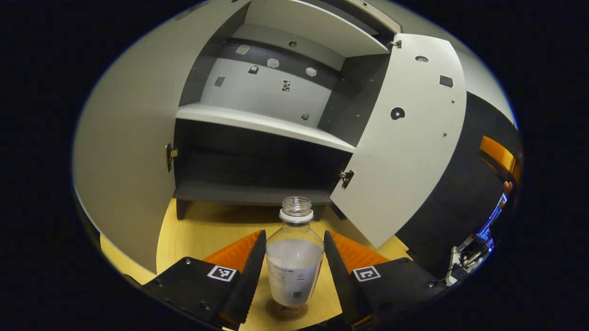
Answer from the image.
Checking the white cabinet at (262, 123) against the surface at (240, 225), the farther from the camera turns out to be the surface at (240, 225).
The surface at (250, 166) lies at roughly 0.457 m from the camera.
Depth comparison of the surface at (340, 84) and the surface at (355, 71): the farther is the surface at (340, 84).
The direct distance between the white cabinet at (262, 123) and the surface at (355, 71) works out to 0.452 m.
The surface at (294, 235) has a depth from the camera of 0.125 m.
